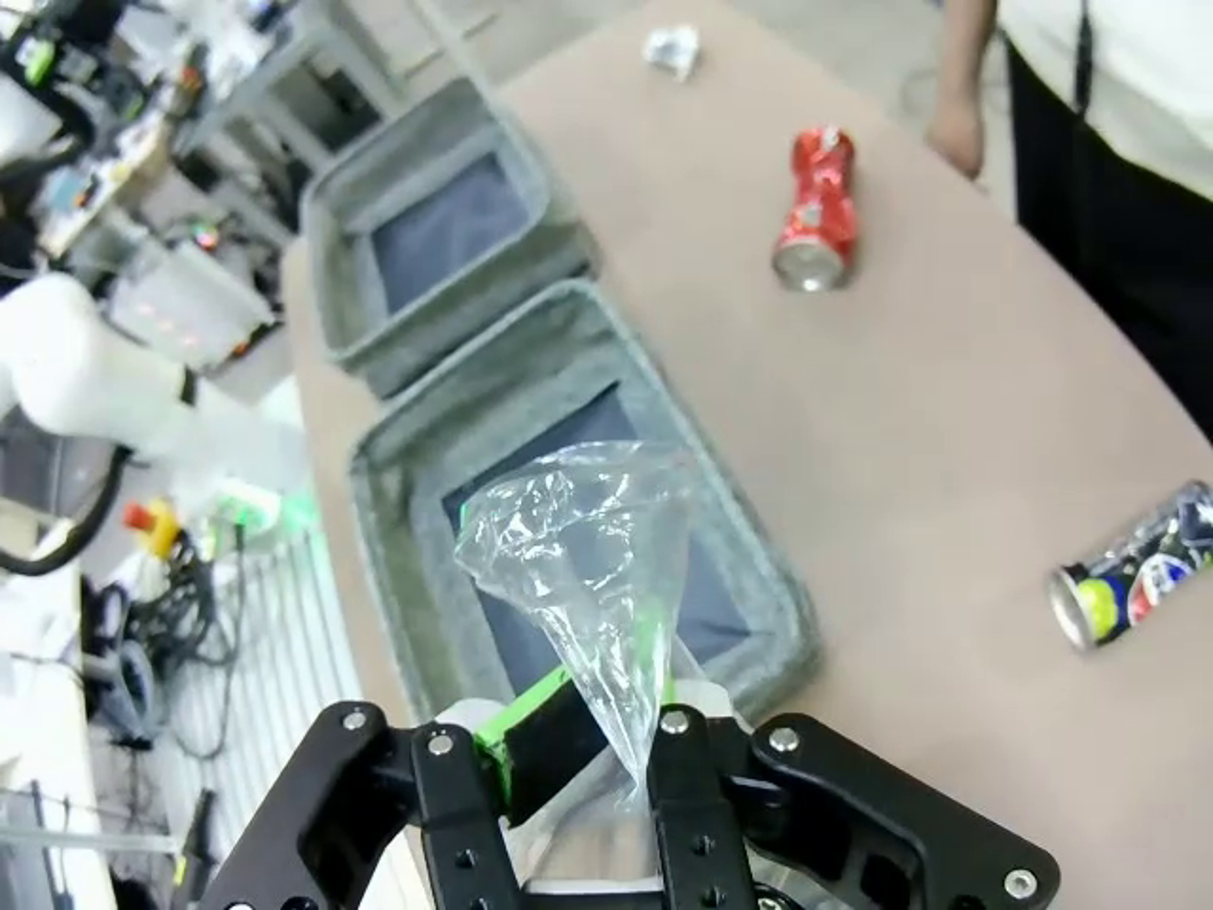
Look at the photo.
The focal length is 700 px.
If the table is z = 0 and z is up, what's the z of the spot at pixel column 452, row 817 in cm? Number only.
32.5
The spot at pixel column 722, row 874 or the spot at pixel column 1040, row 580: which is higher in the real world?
spot at pixel column 722, row 874
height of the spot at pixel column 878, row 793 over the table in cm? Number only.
30.3
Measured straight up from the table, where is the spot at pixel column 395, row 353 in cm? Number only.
5.8
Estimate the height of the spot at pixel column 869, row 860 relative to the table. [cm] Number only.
30.1
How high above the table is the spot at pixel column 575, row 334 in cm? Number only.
4.3
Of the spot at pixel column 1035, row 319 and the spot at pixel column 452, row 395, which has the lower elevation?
spot at pixel column 1035, row 319
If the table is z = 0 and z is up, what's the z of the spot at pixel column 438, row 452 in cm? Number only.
2.1
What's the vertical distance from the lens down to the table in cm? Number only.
40.9
